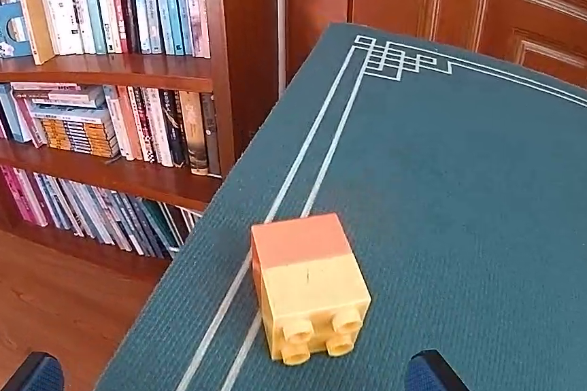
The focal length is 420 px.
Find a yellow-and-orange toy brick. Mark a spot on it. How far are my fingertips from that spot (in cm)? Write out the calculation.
Where the fingertips would meet: pixel (236, 342), depth ~ 13.1 cm
Yellow-and-orange toy brick: pixel (311, 283), depth ~ 12.9 cm
Forward = object depth - fingertip depth = 12.9 - 13.1 = -0.2 cm
Right of the fingertips ~ 2.3 cm
Down from the fingertips ~ -1.9 cm
Distance = sqrt(forward**2 + right**2 + down**2) = sqrt((-0.2)**2 + 2.3**2 + (-1.9)**2) = 3.0 cm
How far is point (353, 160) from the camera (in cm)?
21.8
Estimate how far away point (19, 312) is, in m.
1.018
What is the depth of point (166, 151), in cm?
84.7
